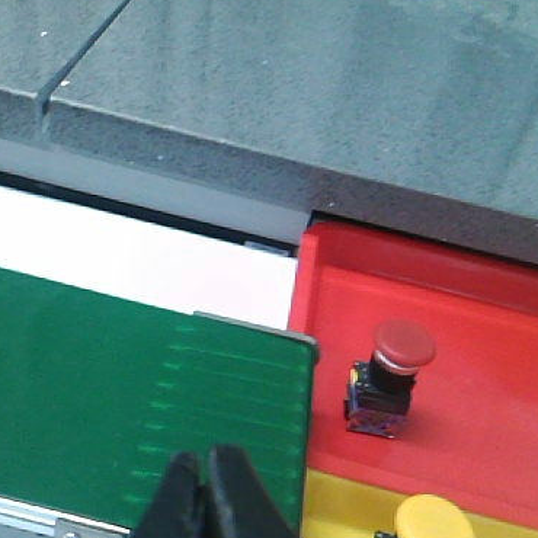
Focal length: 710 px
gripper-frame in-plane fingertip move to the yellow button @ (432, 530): right 105 millimetres, then down 145 millimetres
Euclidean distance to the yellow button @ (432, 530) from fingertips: 257 millimetres
